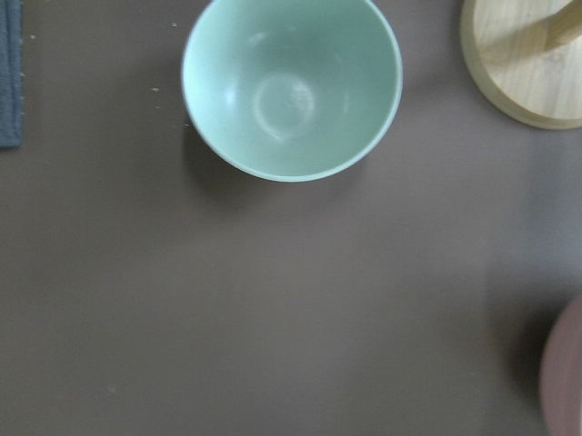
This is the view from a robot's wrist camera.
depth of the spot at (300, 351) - 31 cm
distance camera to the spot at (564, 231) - 32 cm
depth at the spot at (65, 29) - 31 cm
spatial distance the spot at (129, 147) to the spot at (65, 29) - 10 cm
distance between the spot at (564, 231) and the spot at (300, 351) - 22 cm
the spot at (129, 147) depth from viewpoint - 31 cm
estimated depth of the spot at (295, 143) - 31 cm
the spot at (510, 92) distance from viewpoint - 31 cm
